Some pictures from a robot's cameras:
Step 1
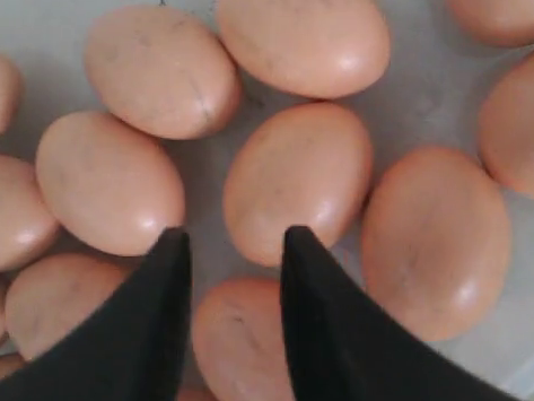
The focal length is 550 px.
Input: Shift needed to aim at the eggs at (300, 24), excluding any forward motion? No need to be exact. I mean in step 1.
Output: About 2 cm to the right and 4 cm up.
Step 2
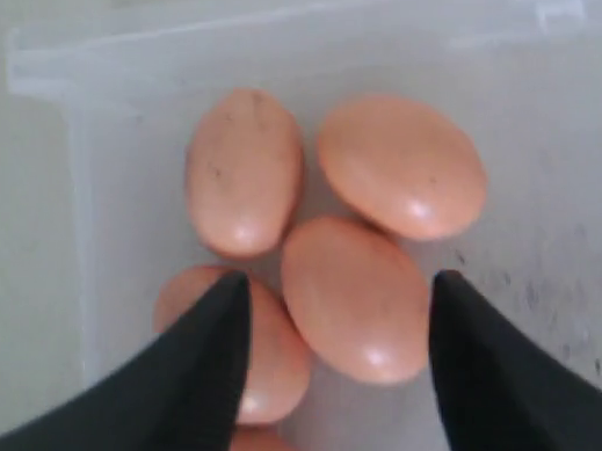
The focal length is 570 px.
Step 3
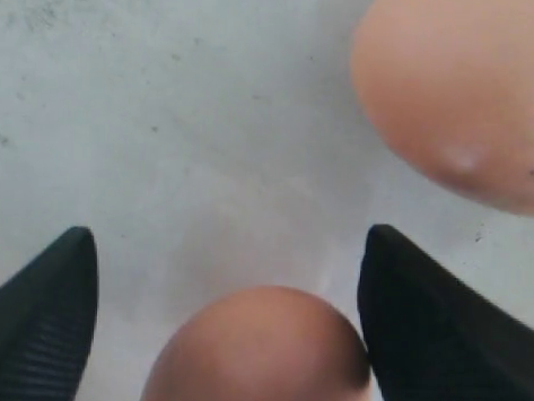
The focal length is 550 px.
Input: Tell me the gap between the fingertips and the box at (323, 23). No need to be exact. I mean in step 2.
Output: Something like 13 cm.
